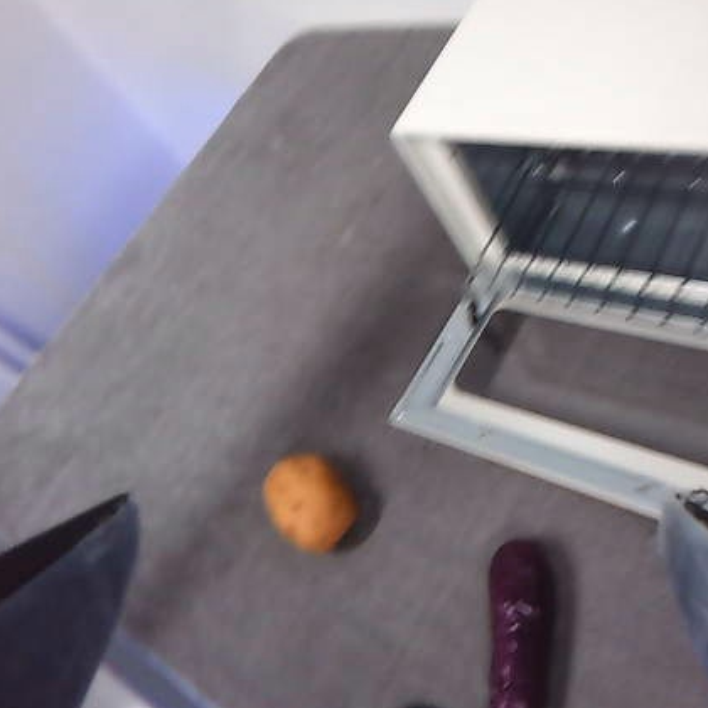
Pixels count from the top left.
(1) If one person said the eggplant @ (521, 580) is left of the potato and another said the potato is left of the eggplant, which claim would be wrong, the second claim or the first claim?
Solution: the first claim
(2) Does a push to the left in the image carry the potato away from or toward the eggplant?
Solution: away from
